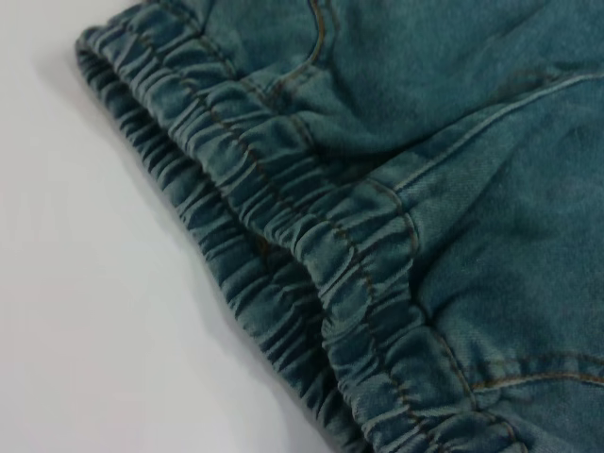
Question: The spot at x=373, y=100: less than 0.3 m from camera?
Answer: yes

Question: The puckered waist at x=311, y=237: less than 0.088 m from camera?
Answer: no

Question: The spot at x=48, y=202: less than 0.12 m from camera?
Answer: no

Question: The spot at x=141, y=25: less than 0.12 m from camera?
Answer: no

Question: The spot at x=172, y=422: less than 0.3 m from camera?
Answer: yes

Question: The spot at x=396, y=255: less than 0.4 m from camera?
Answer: yes

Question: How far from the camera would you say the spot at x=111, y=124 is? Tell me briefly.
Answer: The spot at x=111, y=124 sits about 0.23 m away.

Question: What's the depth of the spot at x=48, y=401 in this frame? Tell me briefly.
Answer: Approximately 0.18 m.

